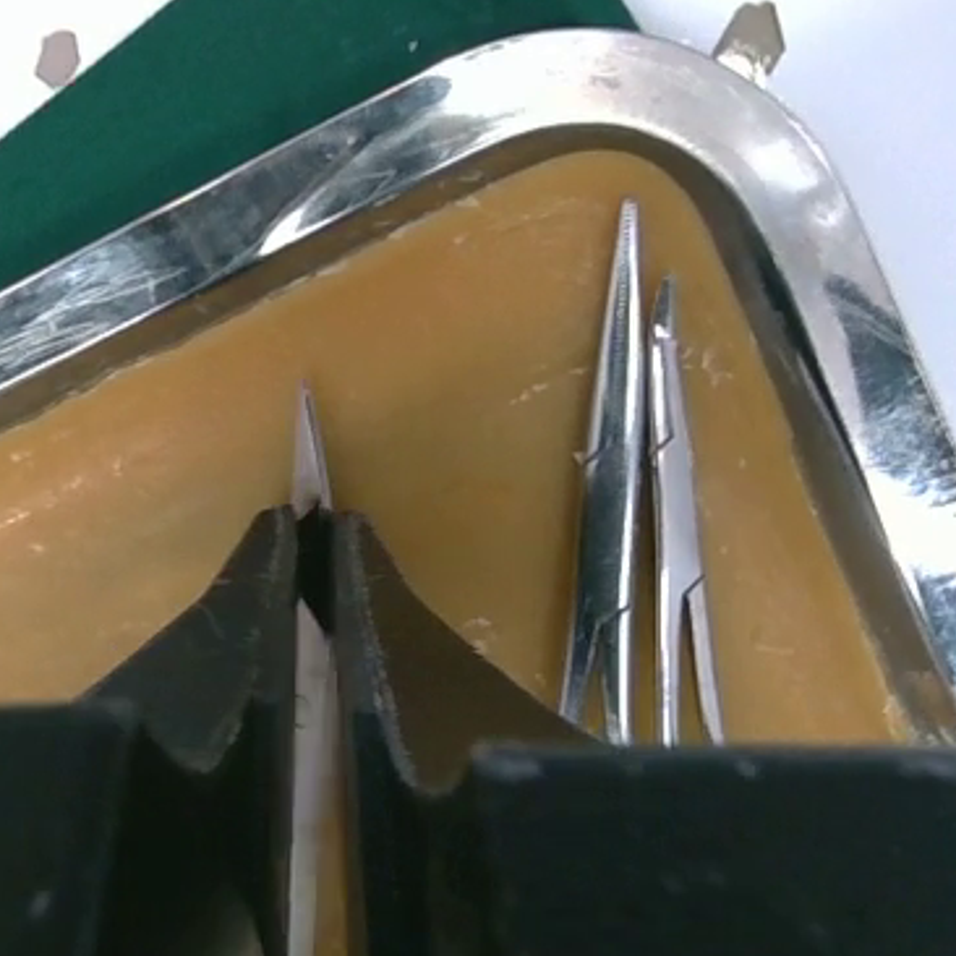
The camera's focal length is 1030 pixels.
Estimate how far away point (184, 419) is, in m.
0.15
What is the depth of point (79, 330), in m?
0.14
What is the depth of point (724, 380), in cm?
14.2
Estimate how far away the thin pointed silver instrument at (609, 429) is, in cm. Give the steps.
Actual size: about 6.4 cm
Edges: (599, 663), (619, 215)
Size in pixels = sqrt((619 - 599)^2 + (663 - 215)^2) = 448 px
Distance = focal length * actual size / size in pixels = 1030 * 6.4 / 448 = 14.7 cm
